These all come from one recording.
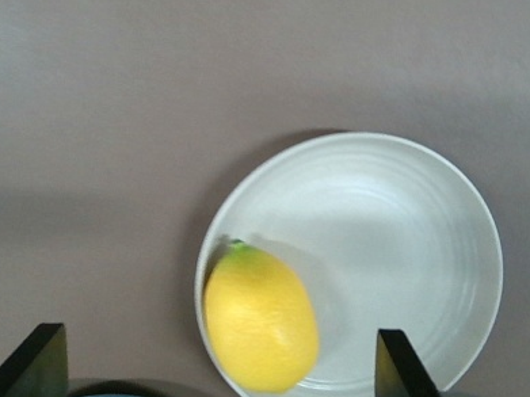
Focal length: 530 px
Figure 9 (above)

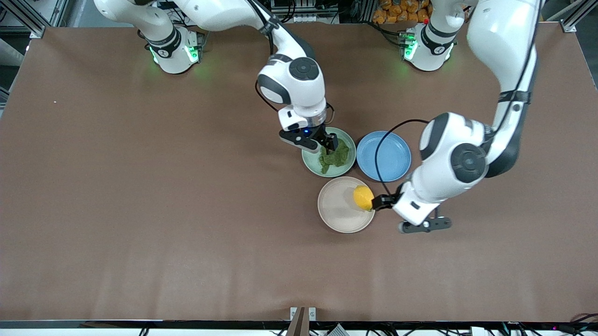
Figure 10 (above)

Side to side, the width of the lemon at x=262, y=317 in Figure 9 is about 0.061 meters.
